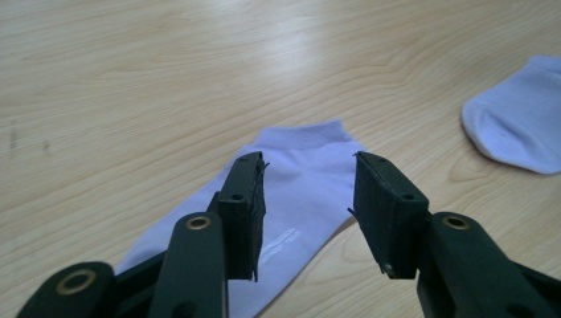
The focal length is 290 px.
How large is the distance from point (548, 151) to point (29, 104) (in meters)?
0.407

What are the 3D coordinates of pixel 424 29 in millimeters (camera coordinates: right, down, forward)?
(156, -140, 310)

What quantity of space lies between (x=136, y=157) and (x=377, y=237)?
0.595 ft

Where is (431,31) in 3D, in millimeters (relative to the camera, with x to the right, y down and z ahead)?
(164, -139, 309)

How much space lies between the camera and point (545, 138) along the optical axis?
222 mm

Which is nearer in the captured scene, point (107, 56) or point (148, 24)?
point (107, 56)

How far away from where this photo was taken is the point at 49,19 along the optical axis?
299 mm

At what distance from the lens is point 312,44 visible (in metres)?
0.288

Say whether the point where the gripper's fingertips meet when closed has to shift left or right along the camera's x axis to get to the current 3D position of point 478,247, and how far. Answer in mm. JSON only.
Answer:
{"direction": "right", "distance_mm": 32}

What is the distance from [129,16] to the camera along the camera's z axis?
306 millimetres

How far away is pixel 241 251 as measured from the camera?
3.01 inches

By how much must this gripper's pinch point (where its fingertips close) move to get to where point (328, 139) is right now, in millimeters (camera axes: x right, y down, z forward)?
(25, -22, 94)

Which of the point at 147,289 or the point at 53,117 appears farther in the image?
the point at 53,117

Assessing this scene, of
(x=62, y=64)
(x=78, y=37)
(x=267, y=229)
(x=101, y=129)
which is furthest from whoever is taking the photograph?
(x=78, y=37)

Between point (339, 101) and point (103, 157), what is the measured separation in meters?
0.186

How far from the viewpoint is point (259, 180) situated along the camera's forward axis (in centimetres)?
9.1

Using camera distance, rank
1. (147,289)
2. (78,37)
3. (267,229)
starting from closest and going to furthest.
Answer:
(147,289) → (267,229) → (78,37)

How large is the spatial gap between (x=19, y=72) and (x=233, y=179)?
0.937ft

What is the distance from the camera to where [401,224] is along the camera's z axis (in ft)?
0.237

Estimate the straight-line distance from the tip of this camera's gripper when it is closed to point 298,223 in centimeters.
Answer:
7.0

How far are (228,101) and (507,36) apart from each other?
307 millimetres

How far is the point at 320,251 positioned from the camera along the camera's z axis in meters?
0.171

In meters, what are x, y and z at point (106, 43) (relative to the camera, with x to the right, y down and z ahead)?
(-0.171, -0.114, 0.279)

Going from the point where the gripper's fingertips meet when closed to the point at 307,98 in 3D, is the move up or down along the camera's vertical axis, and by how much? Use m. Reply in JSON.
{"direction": "up", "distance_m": 0.059}

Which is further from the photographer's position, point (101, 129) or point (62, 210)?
point (101, 129)

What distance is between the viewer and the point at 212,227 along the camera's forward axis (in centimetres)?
6.9

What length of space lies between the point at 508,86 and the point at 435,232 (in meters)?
0.269
